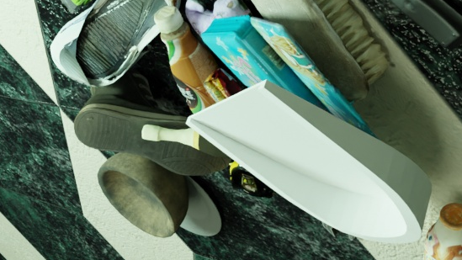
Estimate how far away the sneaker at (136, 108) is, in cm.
112.7
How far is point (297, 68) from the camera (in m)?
0.824
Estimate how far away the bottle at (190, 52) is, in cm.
98.6
